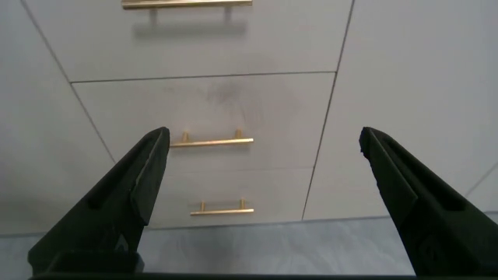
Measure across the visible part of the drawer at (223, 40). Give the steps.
True size ≈ 41.6 cm
Edges: (47, 40), (341, 40)
Size in pixels = 341 - 47 = 294 px
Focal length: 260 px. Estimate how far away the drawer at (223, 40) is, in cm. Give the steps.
Depth = focal length * true size / size in pixels = 260 * 41.6 / 294 = 36.8 cm
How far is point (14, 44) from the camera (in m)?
0.345
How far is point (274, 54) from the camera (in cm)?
38.8
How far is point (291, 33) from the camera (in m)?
0.367
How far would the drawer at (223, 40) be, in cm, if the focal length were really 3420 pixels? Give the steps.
Depth = focal length * true size / size in pixels = 3420 * 41.6 / 294 = 483.9 cm
